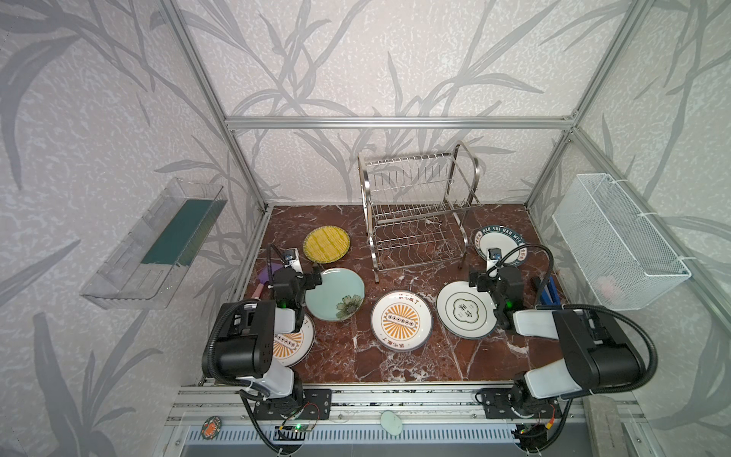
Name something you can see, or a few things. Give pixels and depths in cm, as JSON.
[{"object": "pale green oval puck", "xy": [388, 419], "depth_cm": 71.4}, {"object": "stainless steel dish rack", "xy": [415, 216], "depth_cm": 75.9}]
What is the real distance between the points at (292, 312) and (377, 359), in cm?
31.0
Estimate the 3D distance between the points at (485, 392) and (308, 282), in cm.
59.3
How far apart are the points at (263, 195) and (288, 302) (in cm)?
66.5
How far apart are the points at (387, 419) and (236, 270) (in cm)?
75.8
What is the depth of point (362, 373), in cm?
80.6
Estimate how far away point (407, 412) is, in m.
0.744
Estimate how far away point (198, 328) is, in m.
0.864
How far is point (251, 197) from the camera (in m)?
1.198
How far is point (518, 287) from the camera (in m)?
0.717
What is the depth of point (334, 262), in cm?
103.4
